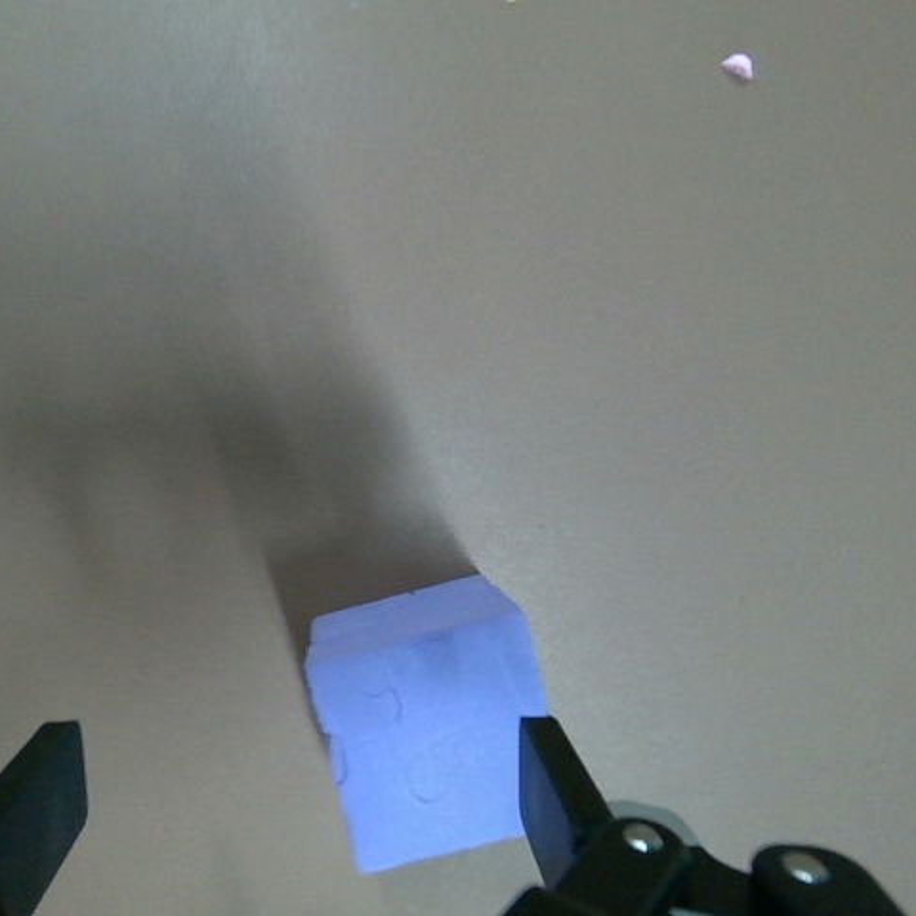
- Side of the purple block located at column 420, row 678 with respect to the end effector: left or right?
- Compared with the jaws, the purple block located at column 420, row 678 is off to the right.
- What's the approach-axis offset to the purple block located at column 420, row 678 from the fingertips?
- The gripper's remaining advance to be level with the purple block located at column 420, row 678 is 29 mm.
